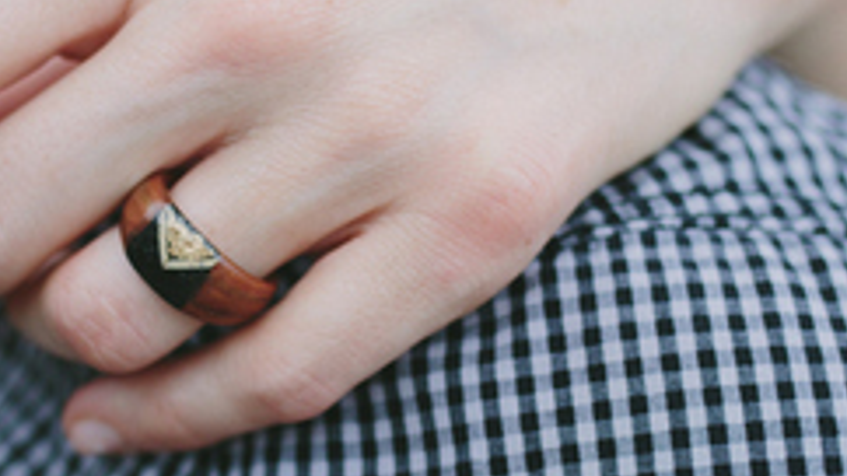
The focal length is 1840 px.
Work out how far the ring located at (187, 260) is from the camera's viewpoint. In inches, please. ~8.6 inches
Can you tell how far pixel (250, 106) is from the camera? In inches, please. ~8.6 inches
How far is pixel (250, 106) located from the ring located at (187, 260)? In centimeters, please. ~2.0 centimeters
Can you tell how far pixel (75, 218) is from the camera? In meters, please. ~0.226 meters
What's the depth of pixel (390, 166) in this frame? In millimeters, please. ~219 millimeters
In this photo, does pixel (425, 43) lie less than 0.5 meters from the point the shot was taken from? yep
